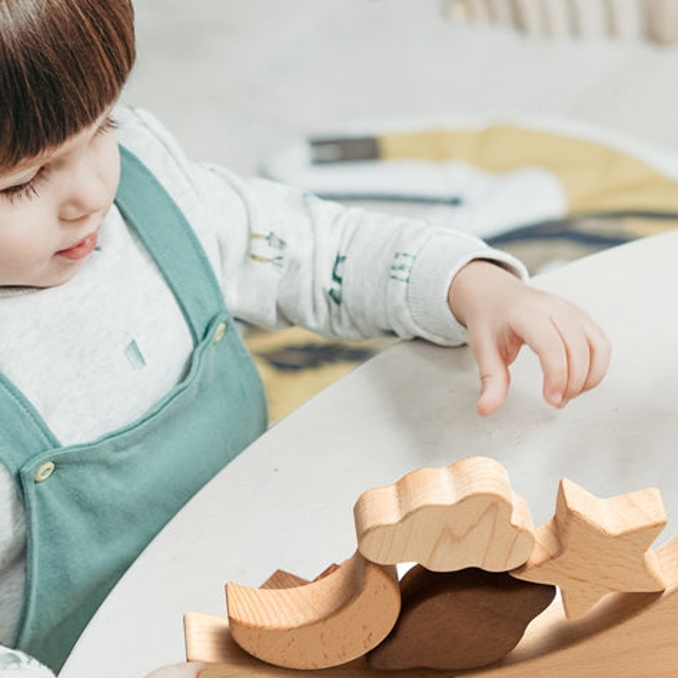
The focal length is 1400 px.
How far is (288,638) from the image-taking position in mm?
500

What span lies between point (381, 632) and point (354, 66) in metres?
1.49

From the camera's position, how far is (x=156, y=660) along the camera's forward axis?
616 millimetres

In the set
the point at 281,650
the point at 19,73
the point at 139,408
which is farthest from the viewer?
the point at 139,408

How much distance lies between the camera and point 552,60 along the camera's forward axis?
1.90 meters

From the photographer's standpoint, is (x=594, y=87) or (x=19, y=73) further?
(x=594, y=87)

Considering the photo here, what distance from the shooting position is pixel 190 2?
2.06 m

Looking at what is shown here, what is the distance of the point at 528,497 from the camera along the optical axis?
0.67 metres

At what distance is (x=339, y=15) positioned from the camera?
2020 millimetres

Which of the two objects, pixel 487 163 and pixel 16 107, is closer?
pixel 16 107

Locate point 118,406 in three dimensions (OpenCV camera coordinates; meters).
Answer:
(-0.13, 0.04, 0.80)

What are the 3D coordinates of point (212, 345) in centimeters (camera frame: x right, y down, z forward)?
(-8, 0, 84)

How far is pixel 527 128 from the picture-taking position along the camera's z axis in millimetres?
1660

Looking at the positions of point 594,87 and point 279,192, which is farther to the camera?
point 594,87

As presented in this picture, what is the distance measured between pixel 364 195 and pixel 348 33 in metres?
0.45

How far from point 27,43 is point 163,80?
1295 mm

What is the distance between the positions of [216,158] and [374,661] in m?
1.29

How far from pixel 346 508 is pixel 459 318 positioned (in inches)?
5.6

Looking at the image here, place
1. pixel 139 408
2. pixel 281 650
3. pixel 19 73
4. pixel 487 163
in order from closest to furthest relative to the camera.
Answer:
pixel 281 650 < pixel 19 73 < pixel 139 408 < pixel 487 163

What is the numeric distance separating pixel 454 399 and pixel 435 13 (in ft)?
4.50

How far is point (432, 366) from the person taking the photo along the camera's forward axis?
755 mm

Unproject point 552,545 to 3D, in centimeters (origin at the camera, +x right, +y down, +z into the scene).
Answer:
(8, 7, 50)

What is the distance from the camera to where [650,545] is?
1.62ft
